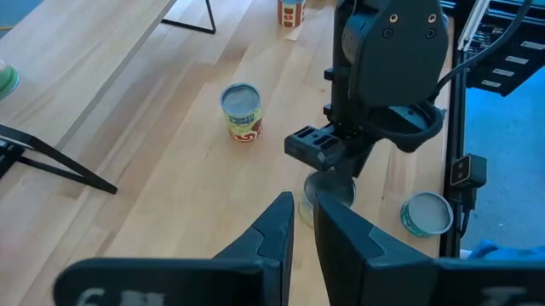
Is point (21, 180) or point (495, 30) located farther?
point (495, 30)

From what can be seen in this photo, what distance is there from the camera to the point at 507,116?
4.960 feet

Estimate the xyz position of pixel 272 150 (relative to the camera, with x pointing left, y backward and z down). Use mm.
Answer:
(5, -488, -10)

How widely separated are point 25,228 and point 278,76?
0.501 meters

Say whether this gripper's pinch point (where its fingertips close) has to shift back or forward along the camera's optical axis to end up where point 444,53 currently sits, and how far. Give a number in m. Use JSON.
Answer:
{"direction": "forward", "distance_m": 0.076}

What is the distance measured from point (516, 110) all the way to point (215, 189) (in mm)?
1834

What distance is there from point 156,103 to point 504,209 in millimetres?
1547

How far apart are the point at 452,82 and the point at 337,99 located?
1.348 ft

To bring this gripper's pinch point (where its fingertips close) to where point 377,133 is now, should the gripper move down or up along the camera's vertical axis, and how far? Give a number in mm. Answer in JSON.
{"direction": "up", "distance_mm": 41}

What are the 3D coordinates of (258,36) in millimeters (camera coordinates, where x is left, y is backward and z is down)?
(36, -616, -267)

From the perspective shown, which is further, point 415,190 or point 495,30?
point 495,30

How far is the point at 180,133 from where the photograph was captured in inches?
19.85

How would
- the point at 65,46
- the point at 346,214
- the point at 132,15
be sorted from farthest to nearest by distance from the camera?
the point at 132,15, the point at 65,46, the point at 346,214

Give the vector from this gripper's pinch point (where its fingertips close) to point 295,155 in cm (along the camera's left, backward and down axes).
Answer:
(-1.2, -17.3, -2.0)

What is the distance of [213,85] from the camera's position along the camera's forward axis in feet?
1.819

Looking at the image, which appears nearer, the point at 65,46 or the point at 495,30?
the point at 65,46

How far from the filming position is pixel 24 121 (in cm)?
34.0

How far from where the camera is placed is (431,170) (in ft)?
1.540

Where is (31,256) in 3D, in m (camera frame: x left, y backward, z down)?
(0.363, -0.408, 0.151)

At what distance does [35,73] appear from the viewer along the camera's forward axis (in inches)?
14.81

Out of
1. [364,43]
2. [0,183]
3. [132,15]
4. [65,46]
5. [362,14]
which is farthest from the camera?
[0,183]

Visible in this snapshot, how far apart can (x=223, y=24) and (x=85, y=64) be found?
34.0cm

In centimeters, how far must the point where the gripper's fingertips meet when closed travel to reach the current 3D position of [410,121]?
18.9

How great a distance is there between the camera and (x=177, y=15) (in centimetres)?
64.6

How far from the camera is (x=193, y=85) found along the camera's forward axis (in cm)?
55.5

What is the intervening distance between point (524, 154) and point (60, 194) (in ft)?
6.238

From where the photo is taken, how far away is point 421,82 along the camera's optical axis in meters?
0.194
